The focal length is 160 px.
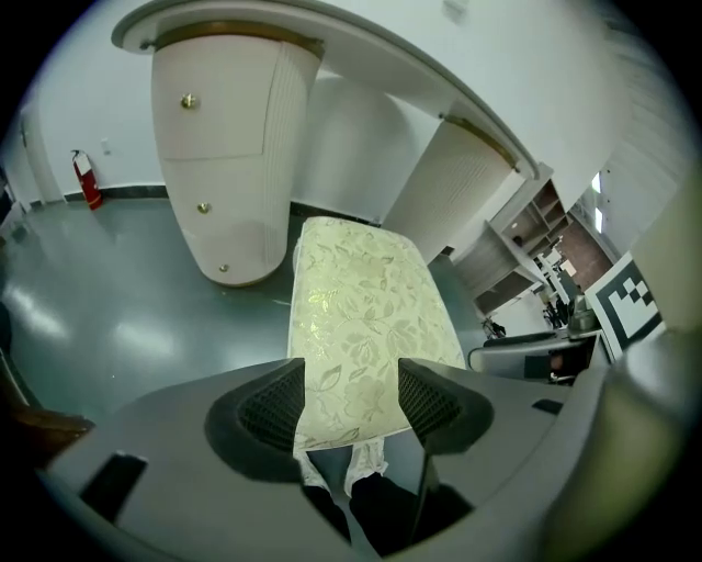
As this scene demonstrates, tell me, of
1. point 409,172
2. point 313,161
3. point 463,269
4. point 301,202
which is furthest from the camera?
point 463,269

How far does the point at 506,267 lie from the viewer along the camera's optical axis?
0.857 metres

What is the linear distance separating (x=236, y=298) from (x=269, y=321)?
0.499 feet

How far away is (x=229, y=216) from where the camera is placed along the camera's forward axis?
1.073 ft

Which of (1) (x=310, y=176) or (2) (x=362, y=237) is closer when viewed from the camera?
(2) (x=362, y=237)

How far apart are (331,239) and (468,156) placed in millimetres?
443

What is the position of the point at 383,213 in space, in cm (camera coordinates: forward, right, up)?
(92.6, 18.0, 38.4)

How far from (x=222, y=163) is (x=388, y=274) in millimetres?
368

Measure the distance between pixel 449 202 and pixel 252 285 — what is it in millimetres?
732

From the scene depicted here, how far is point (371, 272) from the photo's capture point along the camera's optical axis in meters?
0.212

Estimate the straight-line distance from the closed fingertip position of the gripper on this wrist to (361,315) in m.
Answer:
0.087

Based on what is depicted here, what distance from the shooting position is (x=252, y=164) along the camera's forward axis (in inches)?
10.60

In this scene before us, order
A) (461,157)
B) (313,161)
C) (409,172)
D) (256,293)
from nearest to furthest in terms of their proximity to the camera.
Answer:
(461,157) → (256,293) → (313,161) → (409,172)

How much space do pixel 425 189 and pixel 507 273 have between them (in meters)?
0.909

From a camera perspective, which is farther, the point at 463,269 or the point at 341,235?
the point at 463,269

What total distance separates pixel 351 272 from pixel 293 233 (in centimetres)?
68.1

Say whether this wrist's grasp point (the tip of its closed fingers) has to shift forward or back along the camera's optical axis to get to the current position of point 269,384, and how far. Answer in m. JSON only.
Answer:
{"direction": "back", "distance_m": 0.051}

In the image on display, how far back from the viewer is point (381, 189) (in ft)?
2.638

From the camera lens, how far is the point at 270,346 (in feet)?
1.576

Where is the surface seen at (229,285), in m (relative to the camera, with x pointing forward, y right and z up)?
(0.525, -0.451, -0.027)

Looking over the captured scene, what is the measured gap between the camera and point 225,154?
8.58 inches

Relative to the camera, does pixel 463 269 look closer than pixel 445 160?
No

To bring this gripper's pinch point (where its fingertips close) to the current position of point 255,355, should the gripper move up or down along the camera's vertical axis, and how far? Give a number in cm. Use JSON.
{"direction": "down", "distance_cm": 18.7}

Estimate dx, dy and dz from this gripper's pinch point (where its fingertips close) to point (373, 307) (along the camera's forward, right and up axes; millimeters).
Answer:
(98, 19, 16)

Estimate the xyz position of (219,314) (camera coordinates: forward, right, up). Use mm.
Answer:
(469, -453, -123)

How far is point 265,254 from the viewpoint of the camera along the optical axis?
0.509 meters

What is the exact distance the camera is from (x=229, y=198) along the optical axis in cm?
29.3
